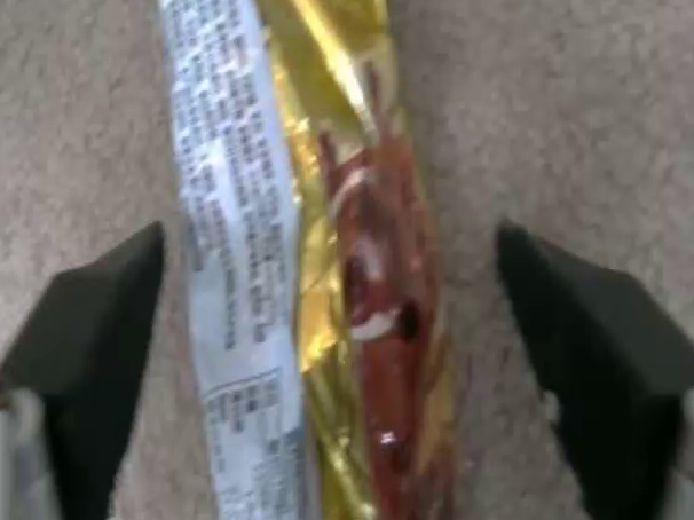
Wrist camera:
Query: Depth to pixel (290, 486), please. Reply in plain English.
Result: Measured from the camera, pixel (290, 486) is 10.8 cm away.
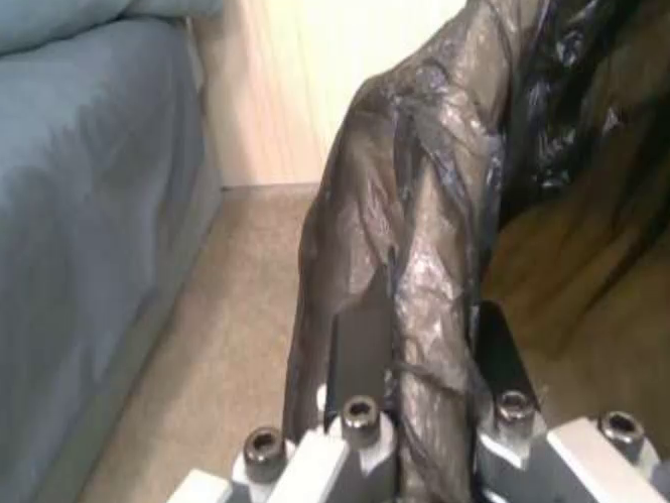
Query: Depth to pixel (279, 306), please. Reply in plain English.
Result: Measured from the camera, pixel (279, 306) is 76.2 cm away.
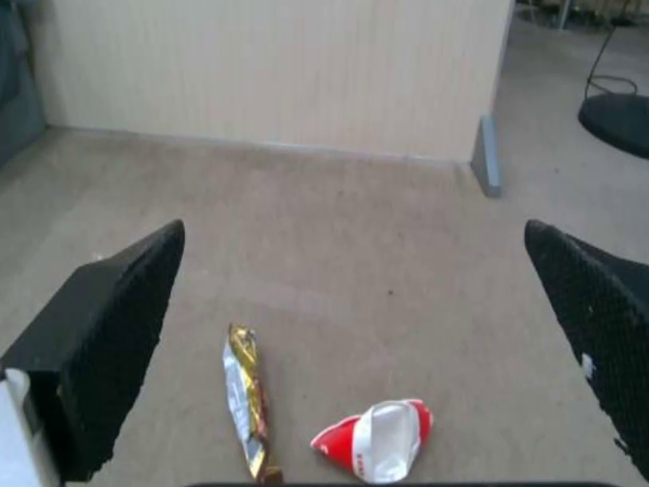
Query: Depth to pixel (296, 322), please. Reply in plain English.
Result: Measured from the camera, pixel (296, 322) is 65.7 cm away.
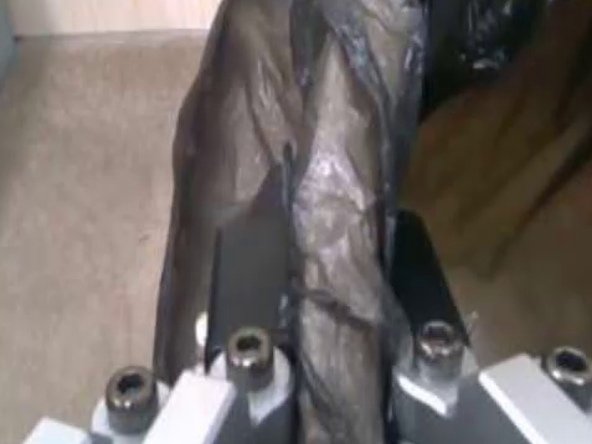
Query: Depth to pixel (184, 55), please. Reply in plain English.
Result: Measured from the camera, pixel (184, 55) is 88.1 cm away.
